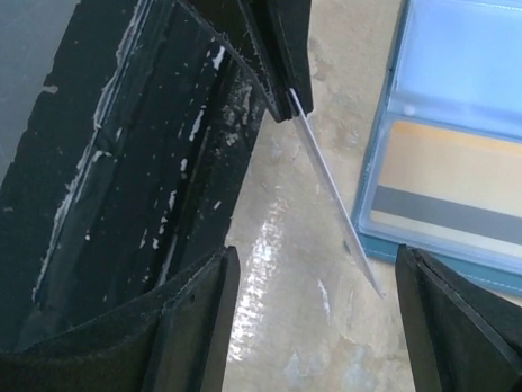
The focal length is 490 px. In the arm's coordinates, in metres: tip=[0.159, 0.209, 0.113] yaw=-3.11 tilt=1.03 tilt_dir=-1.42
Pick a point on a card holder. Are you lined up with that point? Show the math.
Card holder: pixel (475, 147)
Going straight down, the gripper lands at: (357, 281)
Offset right in the picture ~ 0.062 m
Offset up in the picture ~ 0.064 m
Picture right, in the arm's axes = (cos(yaw), sin(yaw)) = (cos(-3.11), sin(-3.11)) = (-1.000, -0.032)
Picture up, in the arm's axes = (-sin(yaw), cos(yaw)) = (0.032, -1.000)
Move = offset right * picture right + offset up * picture up = 0.062 * (-1.000, -0.032) + 0.064 * (0.032, -1.000) = (-0.060, -0.066) m
New position = tip + move = (0.159, 0.209) + (-0.060, -0.066) = (0.099, 0.143) m
Distance to move = sqrt((-0.060)**2 + (-0.066)**2) = 0.089 m
Lined up (within 0.02 m)? 0.089 >= 0.02, so no
